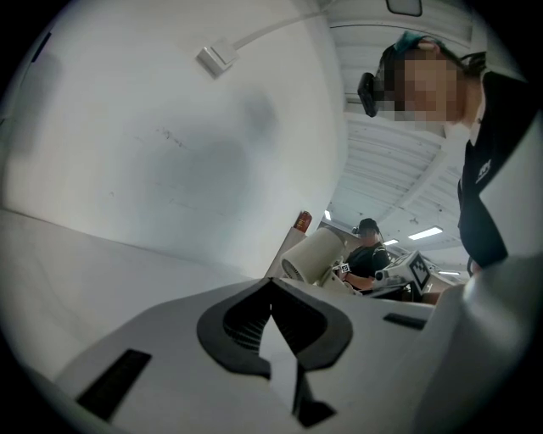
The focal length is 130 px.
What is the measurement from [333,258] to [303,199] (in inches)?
34.49

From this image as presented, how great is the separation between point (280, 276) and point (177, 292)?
34.41 inches

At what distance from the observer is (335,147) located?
122.7 cm

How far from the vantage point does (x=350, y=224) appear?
5.059 meters

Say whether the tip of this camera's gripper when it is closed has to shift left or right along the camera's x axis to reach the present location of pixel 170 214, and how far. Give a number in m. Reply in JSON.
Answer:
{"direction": "left", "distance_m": 0.305}

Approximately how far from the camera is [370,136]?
1.312 m

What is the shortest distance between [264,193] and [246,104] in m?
0.388

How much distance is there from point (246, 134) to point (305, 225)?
33.23 inches

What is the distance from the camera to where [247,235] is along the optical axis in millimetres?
647

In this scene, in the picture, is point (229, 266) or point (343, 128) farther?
point (343, 128)

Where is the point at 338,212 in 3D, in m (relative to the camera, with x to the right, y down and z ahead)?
(2.611, -0.153, 4.631)

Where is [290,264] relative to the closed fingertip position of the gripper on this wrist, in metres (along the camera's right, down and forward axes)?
(0.023, 0.023, 0.083)

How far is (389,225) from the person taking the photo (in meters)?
2.947

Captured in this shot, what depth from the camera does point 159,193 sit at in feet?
0.916

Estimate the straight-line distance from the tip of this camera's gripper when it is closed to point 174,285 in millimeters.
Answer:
306

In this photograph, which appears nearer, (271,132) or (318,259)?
(318,259)

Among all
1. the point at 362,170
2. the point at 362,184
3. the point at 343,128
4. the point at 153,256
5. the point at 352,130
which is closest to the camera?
the point at 153,256

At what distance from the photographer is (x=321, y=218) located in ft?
6.013

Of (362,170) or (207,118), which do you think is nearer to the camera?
(207,118)

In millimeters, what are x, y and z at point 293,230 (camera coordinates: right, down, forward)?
(183, 113, 1030)

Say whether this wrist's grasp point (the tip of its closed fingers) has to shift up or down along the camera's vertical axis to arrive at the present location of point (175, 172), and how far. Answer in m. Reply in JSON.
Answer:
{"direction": "up", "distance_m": 0.174}

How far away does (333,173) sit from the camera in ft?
4.826

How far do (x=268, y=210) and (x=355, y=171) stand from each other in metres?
2.368

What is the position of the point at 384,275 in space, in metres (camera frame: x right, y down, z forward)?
(0.220, 0.114, 0.186)

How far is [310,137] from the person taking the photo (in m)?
0.758

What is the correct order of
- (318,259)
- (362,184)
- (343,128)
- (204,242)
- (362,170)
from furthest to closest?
(362,184), (362,170), (343,128), (204,242), (318,259)

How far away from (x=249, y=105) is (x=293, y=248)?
1.599 feet
